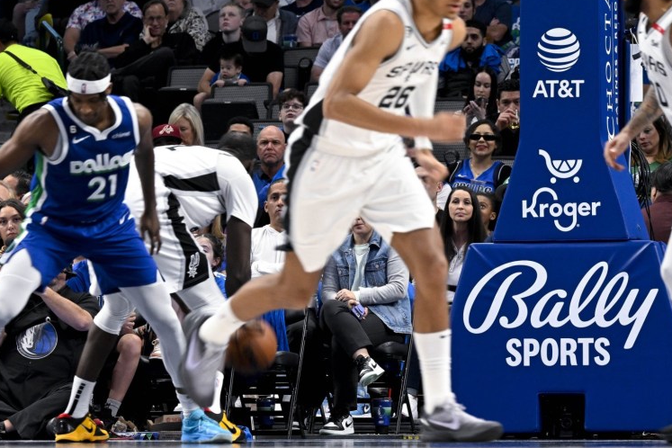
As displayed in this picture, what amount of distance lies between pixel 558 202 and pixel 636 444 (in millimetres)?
2398

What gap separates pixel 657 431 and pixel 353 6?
12.3 metres

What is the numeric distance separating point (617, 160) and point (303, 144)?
4.05 m

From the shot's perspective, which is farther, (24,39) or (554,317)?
(24,39)

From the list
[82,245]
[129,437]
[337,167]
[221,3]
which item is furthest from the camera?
[221,3]

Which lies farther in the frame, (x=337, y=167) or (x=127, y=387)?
(x=127, y=387)

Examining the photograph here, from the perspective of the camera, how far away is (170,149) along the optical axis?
14733mm

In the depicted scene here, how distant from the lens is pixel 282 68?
25451 millimetres

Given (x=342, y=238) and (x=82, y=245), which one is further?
(x=82, y=245)

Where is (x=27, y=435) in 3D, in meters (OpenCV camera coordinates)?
(-1.74, 1.19, 15.71)

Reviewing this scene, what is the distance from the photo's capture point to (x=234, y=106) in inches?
902

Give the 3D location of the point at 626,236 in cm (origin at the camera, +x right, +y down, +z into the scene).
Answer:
(143, 6, 1373)

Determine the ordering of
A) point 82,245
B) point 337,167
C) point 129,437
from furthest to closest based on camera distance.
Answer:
1. point 129,437
2. point 82,245
3. point 337,167

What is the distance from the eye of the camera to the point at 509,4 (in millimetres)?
26348

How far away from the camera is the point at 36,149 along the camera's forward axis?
12.8m

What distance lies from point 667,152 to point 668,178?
226 centimetres

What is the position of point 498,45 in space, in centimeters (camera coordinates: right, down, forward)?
(149, -163, 2542)

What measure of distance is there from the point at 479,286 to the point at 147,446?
2.16m

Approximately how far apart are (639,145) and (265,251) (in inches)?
98.9

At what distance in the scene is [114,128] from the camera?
1283 cm

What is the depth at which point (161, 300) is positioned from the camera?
13258 mm

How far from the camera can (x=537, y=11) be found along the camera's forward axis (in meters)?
13.9

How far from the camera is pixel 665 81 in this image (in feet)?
38.1
